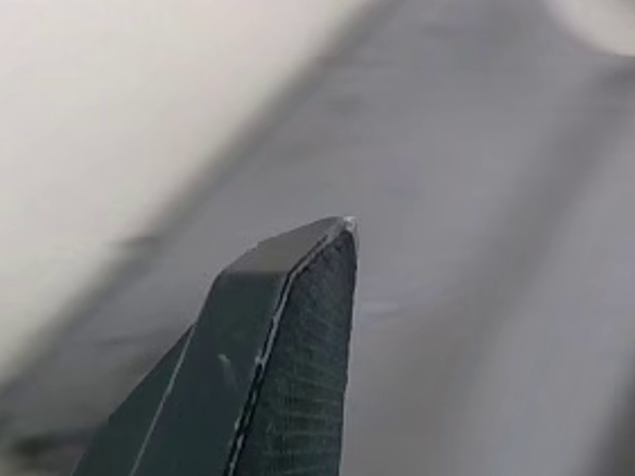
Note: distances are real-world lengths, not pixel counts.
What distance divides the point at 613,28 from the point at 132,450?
17.7cm

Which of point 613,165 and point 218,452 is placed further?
point 613,165

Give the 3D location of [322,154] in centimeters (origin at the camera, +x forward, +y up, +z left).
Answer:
(16.8, 1.6, -0.1)

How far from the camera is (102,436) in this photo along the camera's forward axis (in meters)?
0.07

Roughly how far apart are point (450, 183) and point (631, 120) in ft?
0.16

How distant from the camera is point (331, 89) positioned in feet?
0.57

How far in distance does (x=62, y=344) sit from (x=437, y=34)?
0.09m

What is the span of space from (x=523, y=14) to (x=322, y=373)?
133 mm

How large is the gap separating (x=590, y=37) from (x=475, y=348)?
0.295 feet

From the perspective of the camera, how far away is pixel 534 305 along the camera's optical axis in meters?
0.17

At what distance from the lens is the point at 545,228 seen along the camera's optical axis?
0.18 m

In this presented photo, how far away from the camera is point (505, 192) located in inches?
7.08

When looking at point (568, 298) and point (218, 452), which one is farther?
point (568, 298)

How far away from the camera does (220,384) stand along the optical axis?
70 millimetres

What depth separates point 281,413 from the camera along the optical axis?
74 millimetres

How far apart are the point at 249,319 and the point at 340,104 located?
103 mm

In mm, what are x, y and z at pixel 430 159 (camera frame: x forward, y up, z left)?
(175, 16, -22)

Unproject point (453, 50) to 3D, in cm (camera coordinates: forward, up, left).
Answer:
(18.3, 3.9, -2.8)

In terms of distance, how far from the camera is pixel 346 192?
0.17m

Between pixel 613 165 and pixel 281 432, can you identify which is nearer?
pixel 281 432

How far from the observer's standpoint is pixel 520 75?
191 mm
